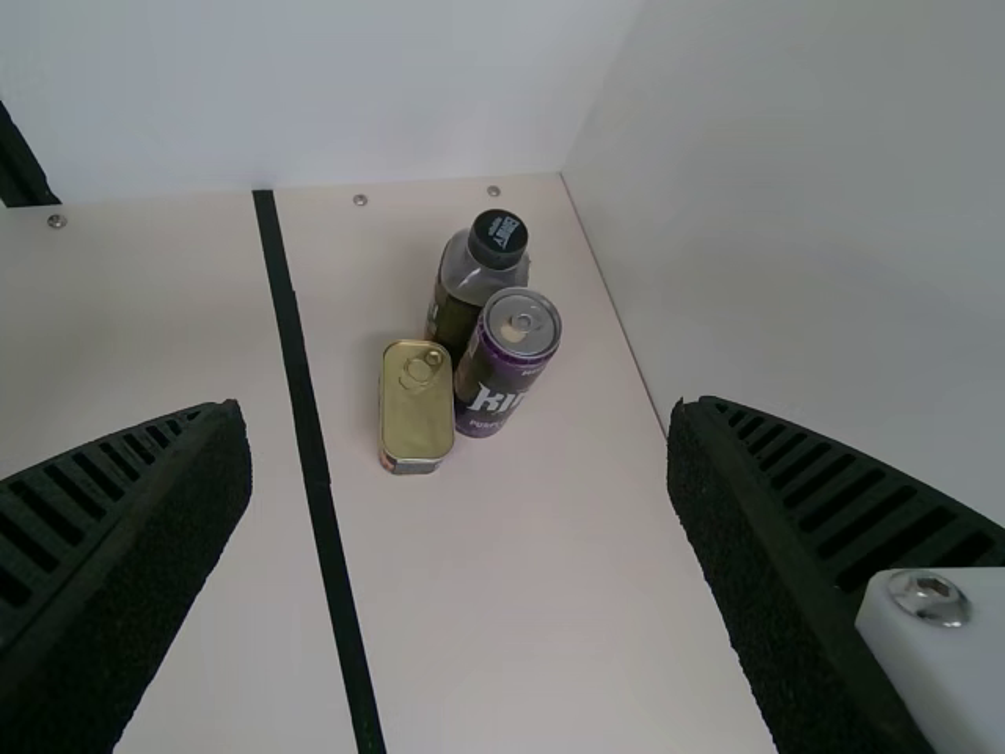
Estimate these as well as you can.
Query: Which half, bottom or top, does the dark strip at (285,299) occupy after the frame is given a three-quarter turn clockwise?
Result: bottom
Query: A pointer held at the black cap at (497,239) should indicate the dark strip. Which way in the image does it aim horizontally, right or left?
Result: left
